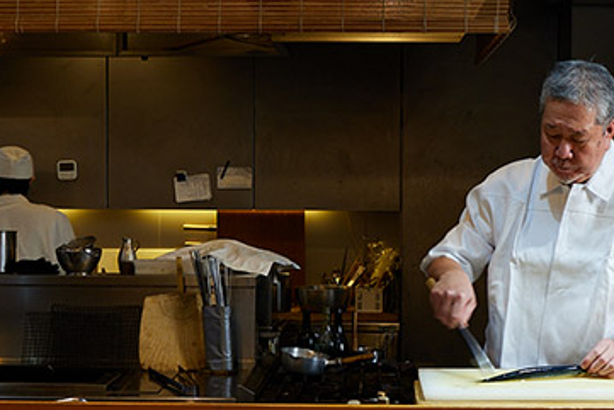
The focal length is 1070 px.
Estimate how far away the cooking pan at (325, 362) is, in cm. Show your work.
Edges: (277, 355), (378, 361)
Physical span ≈ 31.4 cm
Apparent span = sqrt((378 - 277)^2 + (361 - 355)^2) = 101 px
Distance from the camera = focal length * physical span / apparent span = 1070 * 31.4 / 101 = 332.7 cm
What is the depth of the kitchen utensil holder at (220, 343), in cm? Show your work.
Edges: (216, 304), (220, 374)
Physical span ≈ 25.2 cm
Apparent span = sqrt((220 - 216)^2 + (374 - 304)^2) = 70 px
Distance from the camera = focal length * physical span / apparent span = 1070 * 25.2 / 70 = 385.2 cm
